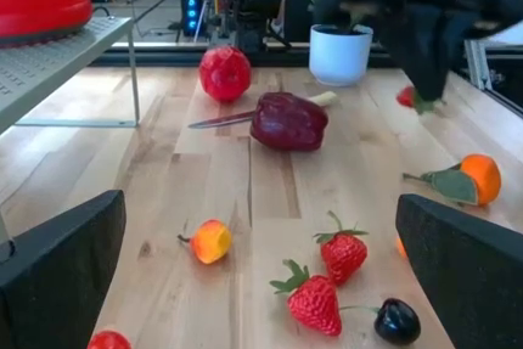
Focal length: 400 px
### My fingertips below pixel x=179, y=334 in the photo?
No.

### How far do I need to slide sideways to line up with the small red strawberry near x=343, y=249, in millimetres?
71 millimetres to the right.

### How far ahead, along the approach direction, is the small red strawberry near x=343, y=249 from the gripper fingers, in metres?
0.136 metres.

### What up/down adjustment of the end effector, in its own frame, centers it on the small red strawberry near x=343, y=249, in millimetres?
111 millimetres down.

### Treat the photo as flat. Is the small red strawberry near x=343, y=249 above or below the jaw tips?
Below.

